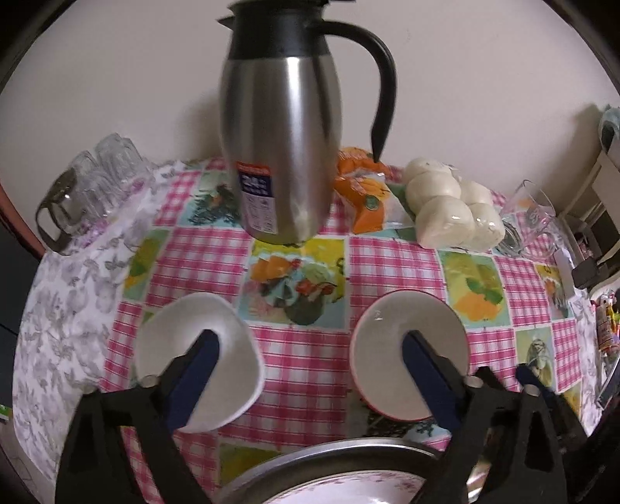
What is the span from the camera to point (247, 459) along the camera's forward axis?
165 mm

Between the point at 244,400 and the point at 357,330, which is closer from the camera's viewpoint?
the point at 244,400

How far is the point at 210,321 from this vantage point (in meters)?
0.192

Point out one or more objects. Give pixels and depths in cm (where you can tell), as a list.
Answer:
- steel flask [283, 128]: 16.9 cm
- plain white bowl [234, 368]: 16.6 cm
- metal pan [329, 458]: 12.7 cm
- red-rimmed bowl [383, 352]
- floral plate [349, 492]
- checked desk [306, 368]: 21.6 cm

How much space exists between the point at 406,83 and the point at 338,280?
0.320 metres

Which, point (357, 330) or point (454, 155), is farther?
point (454, 155)

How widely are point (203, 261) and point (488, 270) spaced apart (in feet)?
1.287

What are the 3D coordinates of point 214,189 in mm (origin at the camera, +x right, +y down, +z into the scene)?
(-146, -119, 336)

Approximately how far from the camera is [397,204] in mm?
284

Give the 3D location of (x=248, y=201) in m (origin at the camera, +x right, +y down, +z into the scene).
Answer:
(-0.063, -0.068, 0.235)

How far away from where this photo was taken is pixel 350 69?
257 mm

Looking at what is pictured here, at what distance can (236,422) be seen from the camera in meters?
0.184

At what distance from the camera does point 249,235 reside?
0.296 metres

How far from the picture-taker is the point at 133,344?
21.1cm

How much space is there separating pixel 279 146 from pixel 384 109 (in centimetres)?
9.3

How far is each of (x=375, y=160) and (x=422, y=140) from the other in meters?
0.239

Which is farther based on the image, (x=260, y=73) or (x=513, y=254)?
(x=513, y=254)

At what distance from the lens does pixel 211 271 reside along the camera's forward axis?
26.3 cm
